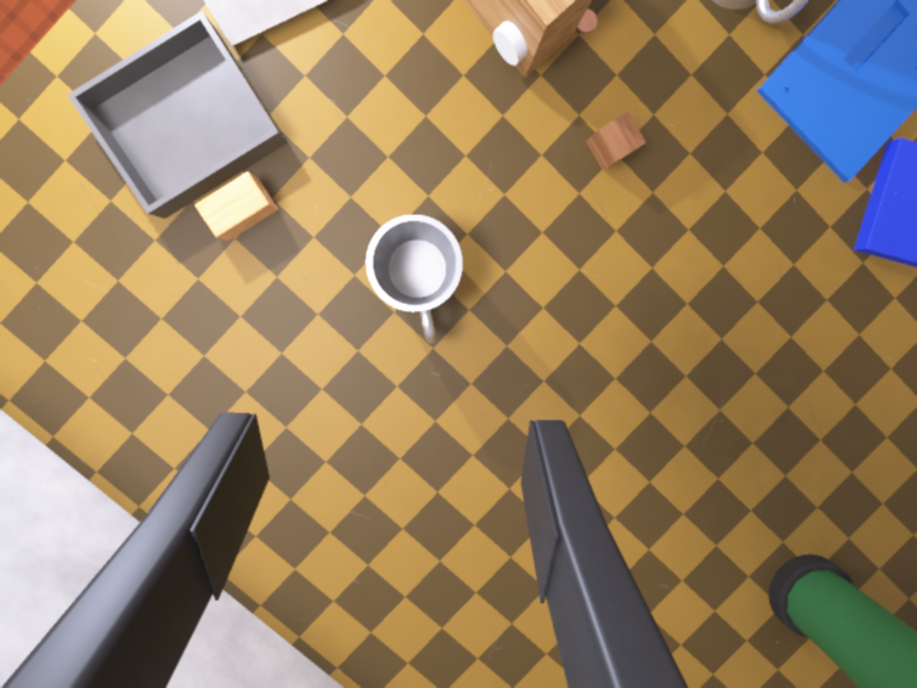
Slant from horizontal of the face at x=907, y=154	0°
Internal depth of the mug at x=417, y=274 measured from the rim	8.2 cm
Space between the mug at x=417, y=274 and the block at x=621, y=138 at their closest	17.8 cm
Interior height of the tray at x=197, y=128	2.6 cm
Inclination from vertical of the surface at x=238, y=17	47°
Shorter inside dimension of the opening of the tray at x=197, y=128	11.3 cm
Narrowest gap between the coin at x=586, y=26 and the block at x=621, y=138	9.2 cm
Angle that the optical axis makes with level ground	84°
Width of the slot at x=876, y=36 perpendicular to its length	2.0 cm
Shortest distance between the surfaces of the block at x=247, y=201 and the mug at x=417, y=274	11.2 cm
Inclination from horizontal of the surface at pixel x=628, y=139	0°
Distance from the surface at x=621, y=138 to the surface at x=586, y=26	12.5 cm
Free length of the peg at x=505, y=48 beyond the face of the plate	1.2 cm
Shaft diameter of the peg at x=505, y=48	3.4 cm
